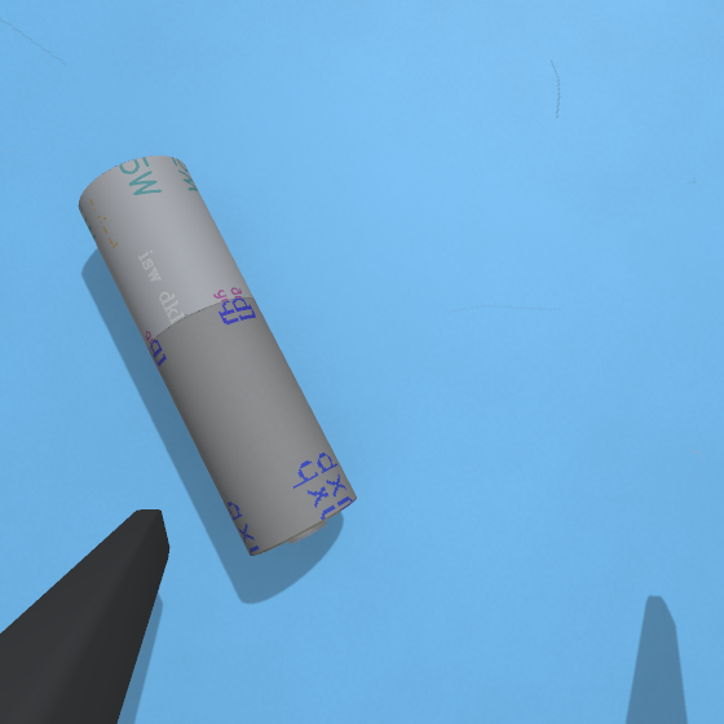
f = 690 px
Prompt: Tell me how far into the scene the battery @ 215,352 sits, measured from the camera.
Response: Around 4.5 in.

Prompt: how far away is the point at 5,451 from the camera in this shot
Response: Around 5.2 in.

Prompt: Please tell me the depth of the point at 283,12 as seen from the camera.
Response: Around 5.7 in.

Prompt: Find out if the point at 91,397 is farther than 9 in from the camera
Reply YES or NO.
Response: NO.

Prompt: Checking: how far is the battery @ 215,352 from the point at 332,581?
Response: Around 2.0 in.

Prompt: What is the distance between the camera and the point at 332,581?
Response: Around 5.1 in.

